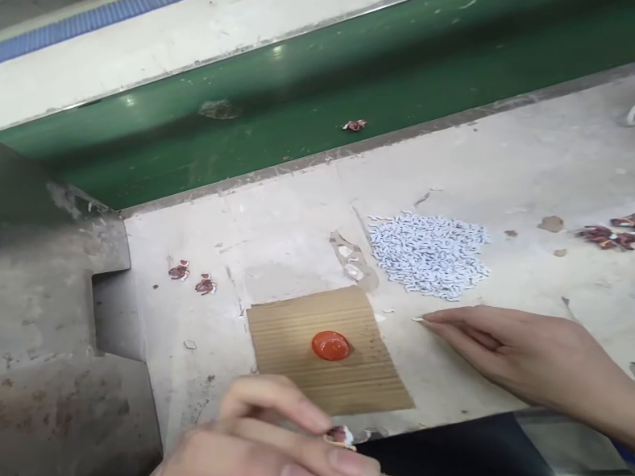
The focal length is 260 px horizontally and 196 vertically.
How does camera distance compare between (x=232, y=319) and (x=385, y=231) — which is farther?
(x=385, y=231)

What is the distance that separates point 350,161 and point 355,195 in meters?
0.07

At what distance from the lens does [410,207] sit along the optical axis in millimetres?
381

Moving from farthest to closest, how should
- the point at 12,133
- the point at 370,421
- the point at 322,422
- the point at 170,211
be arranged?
the point at 12,133 > the point at 170,211 > the point at 370,421 > the point at 322,422

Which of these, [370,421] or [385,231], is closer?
[370,421]

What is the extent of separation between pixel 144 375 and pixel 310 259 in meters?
0.27

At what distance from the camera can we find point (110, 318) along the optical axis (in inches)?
10.62

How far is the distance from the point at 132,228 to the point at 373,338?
0.37m

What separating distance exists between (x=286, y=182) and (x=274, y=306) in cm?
23.3

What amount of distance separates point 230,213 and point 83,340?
0.26 metres

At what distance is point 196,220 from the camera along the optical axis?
34.5 cm

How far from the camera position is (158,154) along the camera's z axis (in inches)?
15.92

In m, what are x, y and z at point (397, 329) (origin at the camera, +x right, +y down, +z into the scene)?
(0.083, 0.133, 0.304)

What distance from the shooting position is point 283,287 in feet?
1.02

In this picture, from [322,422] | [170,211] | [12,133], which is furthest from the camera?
[12,133]

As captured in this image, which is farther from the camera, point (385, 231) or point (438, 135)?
point (438, 135)

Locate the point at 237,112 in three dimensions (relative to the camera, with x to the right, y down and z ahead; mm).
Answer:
(-146, -307, 467)

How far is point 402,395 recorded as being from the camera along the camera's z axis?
267 millimetres

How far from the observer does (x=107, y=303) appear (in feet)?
0.91

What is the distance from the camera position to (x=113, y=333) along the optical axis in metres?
0.26

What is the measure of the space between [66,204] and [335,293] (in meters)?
0.34

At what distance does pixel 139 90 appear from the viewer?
50.2 cm

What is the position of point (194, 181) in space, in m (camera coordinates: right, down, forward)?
(-0.194, -0.123, 0.382)
